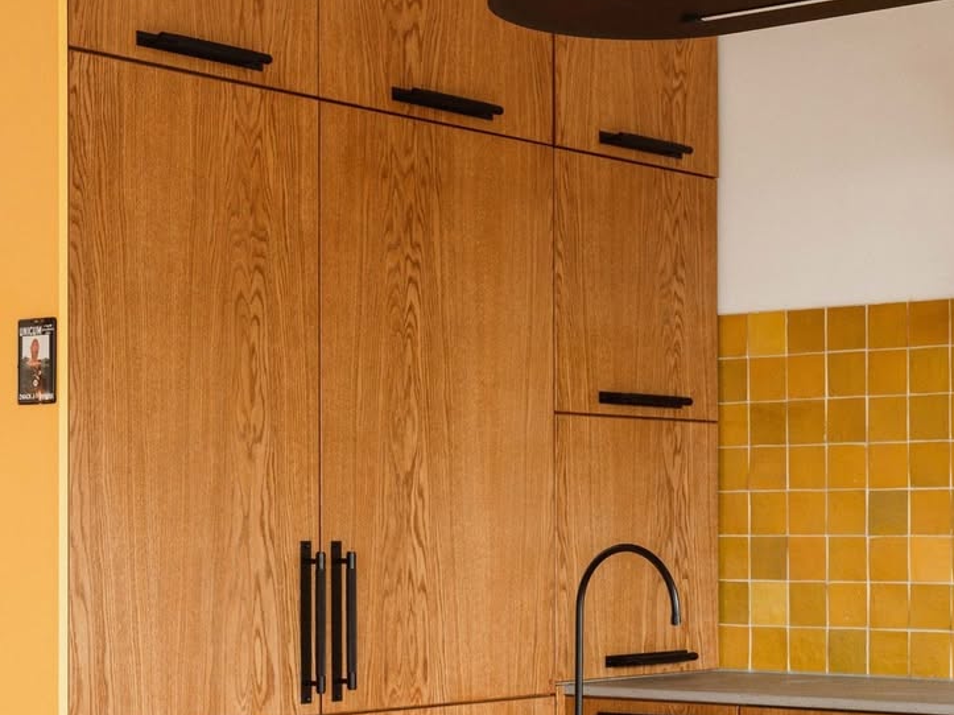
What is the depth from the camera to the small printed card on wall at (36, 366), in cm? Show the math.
Edge pixels: (36, 318), (36, 405)
True size across the line of sight ≈ 15.2 cm
Size in the image = 405 − 318 = 87 px
Focal length ≈ 1890 px
Distance = focal length × true size ÷ size in the image = 1890 × 15.2 ÷ 87 = 330.2 cm
